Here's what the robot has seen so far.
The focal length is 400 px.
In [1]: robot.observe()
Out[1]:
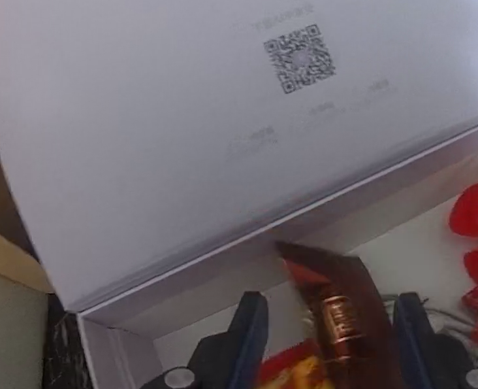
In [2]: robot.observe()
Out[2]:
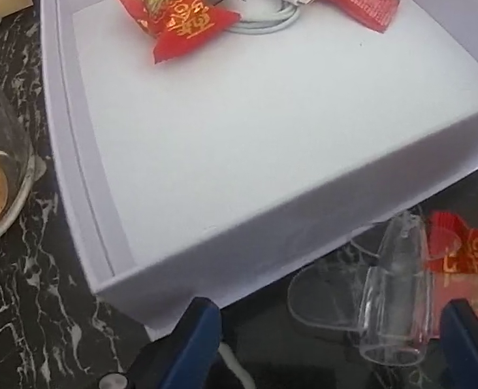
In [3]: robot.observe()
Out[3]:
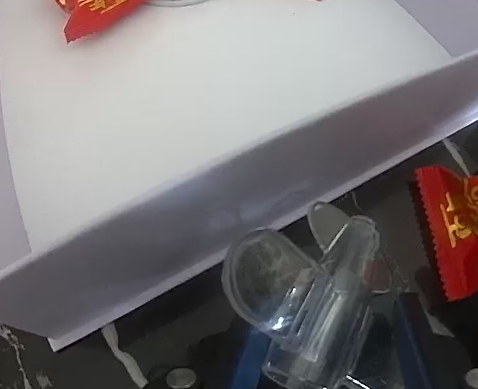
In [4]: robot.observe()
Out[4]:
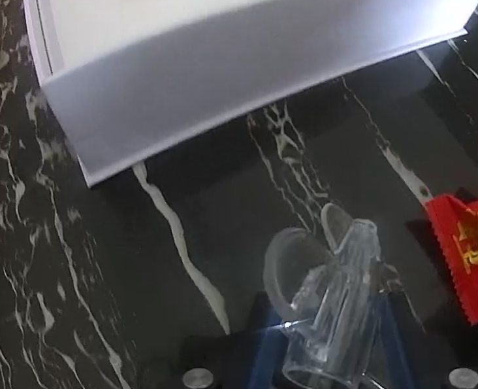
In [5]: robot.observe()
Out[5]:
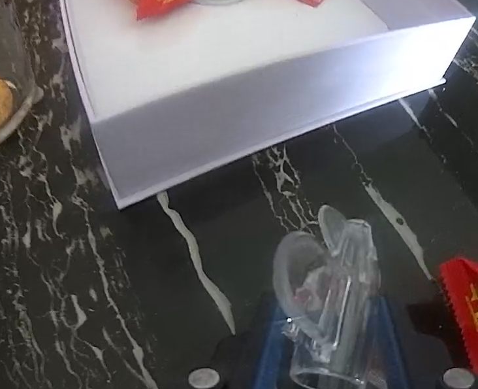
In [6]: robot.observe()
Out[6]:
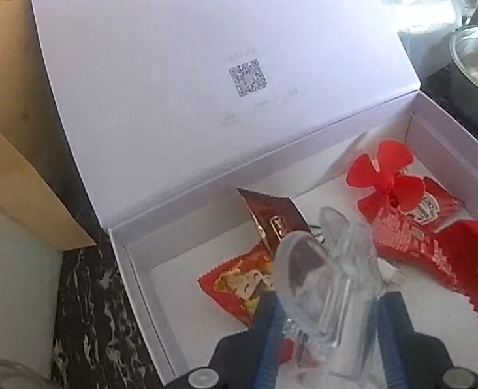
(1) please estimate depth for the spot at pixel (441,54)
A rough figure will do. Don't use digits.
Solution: two hundred eighty-three millimetres
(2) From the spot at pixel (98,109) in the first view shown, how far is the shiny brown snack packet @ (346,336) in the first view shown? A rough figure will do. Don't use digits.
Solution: one hundred nine millimetres
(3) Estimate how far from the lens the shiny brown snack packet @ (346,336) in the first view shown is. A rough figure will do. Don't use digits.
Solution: one hundred seventeen millimetres
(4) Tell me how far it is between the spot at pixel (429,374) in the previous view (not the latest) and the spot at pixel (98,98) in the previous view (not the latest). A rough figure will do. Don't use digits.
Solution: two hundred seventeen millimetres
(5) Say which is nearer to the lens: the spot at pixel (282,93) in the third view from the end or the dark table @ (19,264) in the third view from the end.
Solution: the dark table @ (19,264) in the third view from the end
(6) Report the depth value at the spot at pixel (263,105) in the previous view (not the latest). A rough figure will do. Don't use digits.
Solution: one hundred eighty-two millimetres
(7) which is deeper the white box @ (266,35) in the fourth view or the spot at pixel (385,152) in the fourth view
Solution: the spot at pixel (385,152) in the fourth view
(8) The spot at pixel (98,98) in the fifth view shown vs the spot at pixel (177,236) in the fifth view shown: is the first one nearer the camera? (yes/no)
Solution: no
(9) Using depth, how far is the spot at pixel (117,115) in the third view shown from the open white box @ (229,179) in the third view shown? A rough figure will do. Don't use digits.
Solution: ninety millimetres
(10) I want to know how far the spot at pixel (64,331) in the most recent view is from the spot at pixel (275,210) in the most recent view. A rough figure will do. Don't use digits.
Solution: one hundred seventy-two millimetres
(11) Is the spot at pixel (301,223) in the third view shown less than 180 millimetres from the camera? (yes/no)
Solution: yes
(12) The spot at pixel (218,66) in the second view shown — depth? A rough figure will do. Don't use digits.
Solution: two hundred six millimetres
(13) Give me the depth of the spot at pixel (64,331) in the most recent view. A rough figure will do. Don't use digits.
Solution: two hundred fifty-two millimetres
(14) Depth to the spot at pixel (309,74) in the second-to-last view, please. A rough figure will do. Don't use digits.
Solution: one hundred seventy-seven millimetres
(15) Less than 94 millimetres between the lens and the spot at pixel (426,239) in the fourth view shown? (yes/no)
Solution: no
